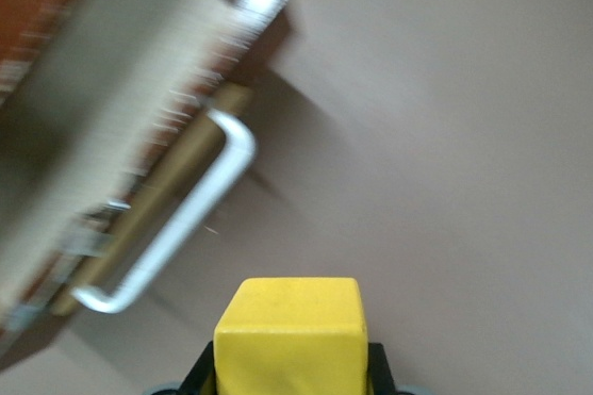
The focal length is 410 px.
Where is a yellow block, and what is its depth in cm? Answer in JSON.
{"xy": [291, 336], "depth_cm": 12.7}
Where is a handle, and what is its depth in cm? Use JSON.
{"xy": [239, 152], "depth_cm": 29.8}
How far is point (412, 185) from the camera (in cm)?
41.9
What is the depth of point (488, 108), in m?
0.410
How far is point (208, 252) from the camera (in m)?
0.437
